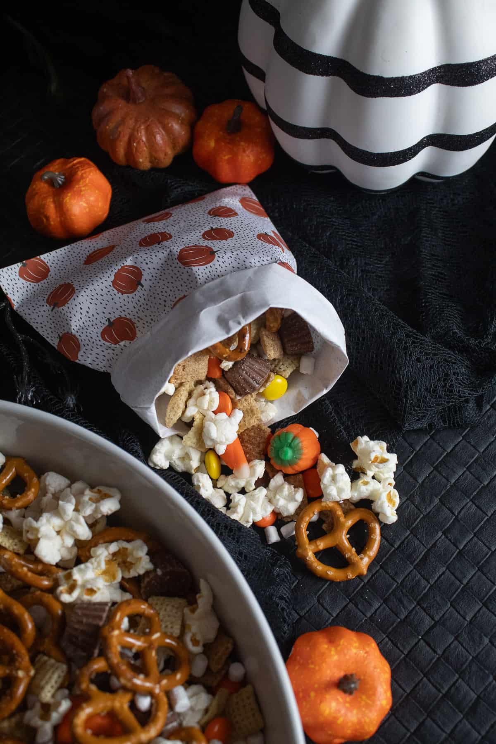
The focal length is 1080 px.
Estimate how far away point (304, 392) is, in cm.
62.1
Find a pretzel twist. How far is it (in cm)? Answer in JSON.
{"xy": [144, 649], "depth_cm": 50.1}
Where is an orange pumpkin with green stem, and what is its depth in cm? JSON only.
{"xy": [67, 199], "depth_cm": 64.3}
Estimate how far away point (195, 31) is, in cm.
72.5
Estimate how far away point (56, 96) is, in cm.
71.4
